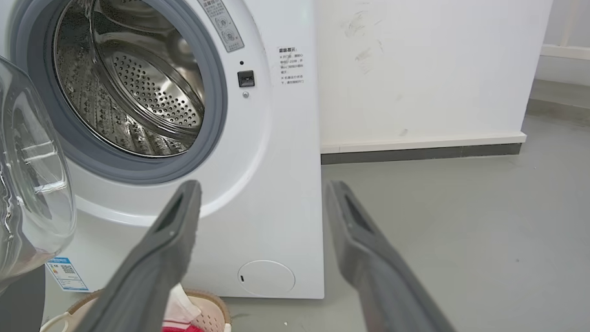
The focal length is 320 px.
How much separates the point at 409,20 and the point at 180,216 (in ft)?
3.314

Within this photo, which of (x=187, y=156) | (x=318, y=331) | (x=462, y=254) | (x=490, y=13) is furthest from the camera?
(x=490, y=13)

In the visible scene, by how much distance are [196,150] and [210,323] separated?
1.023 feet

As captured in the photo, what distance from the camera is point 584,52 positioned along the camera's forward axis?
141.1 cm

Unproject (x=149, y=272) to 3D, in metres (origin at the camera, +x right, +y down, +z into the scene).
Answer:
(-0.035, 0.026, 0.074)

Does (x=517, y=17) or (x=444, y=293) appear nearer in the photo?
(x=444, y=293)

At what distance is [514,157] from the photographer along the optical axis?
3.704 feet

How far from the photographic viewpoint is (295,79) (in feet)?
1.393

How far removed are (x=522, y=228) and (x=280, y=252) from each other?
64.2 centimetres

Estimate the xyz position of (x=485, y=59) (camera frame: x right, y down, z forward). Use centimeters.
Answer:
(55.0, -30.9, 99.3)

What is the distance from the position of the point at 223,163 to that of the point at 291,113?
0.147 m

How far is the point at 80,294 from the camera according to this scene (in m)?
0.706

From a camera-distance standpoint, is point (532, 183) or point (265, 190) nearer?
point (265, 190)

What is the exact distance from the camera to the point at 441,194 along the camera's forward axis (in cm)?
98.4

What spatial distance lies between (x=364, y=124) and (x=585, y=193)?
629 mm

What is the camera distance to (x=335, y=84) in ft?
3.376

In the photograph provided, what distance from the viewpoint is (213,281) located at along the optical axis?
0.638 metres

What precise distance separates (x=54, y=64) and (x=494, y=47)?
1.103m

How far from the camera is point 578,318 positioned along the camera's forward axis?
63.2 cm

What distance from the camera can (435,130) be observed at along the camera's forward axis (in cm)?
110.0

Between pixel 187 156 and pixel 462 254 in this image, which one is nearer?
pixel 187 156

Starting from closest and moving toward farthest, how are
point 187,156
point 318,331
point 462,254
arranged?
point 187,156
point 318,331
point 462,254

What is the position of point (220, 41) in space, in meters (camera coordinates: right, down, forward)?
(-0.100, -0.167, 0.420)
